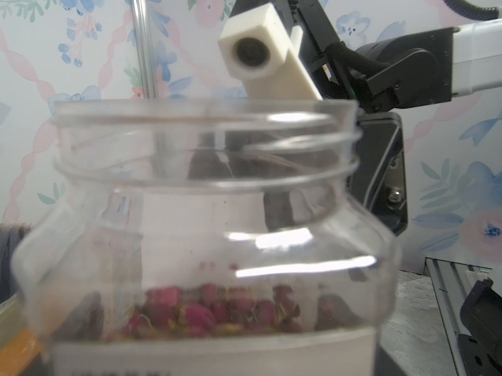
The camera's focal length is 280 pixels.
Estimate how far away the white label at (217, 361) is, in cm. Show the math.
Physical span ~ 6.4 cm
Opposite edges: (51, 361), (373, 361)
Apparent span = 373 - 51 = 322 px
Distance from the camera = focal length * physical span / apparent span = 280 * 6.4 / 322 = 5.6 cm
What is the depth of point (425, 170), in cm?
59.0
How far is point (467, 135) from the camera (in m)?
0.543
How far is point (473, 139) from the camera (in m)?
0.540
